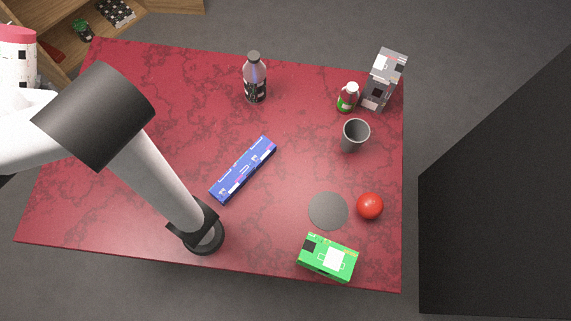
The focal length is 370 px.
the bottle at pixel x=255, y=79 z distance from camera: 0.919 m
deeper object, the box at pixel x=382, y=80 vs pixel x=503, y=162: Pixel x=503, y=162
direct distance the coaster at pixel x=328, y=211–the bottle at pixel x=255, y=79: 0.376 m
Distance (the cup at pixel x=355, y=134, pixel x=122, y=78): 0.727 m
pixel x=387, y=260–the box at pixel x=382, y=80 distance: 0.439 m
the coaster at pixel x=328, y=211 distance to camera: 0.932 m
